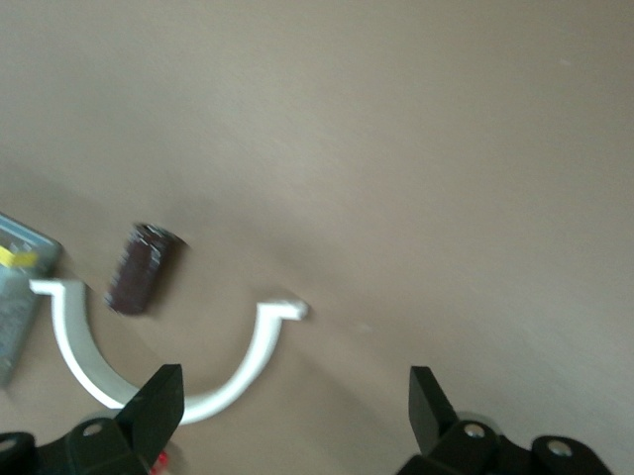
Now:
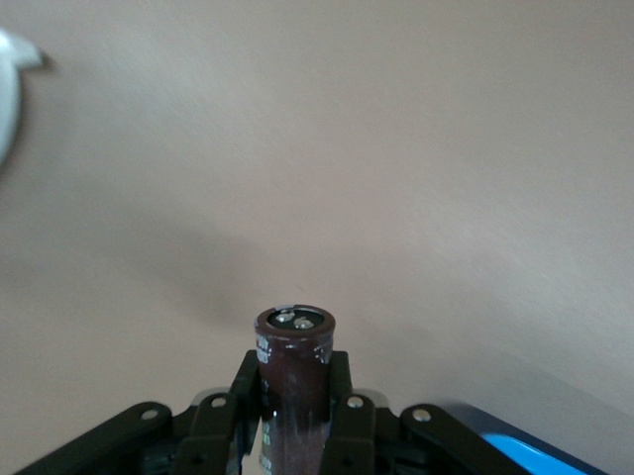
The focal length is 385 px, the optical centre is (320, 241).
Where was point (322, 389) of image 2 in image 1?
moved
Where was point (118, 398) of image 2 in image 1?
out of view
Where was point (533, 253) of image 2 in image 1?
out of view
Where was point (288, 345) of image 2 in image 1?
moved
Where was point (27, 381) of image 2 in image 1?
out of view
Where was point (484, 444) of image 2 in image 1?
on the gripper
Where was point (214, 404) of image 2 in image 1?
on the gripper
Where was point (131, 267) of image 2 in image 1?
out of view
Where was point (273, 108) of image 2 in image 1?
[510, 393]
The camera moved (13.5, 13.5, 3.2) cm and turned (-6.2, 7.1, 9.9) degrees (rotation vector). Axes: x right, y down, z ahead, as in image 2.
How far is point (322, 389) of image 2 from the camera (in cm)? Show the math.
In image 1: it moved, so can't triangulate
Depth by eye: about 13.4 cm
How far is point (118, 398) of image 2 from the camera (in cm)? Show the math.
In image 1: out of view, so can't triangulate
Depth by eye: about 26.8 cm
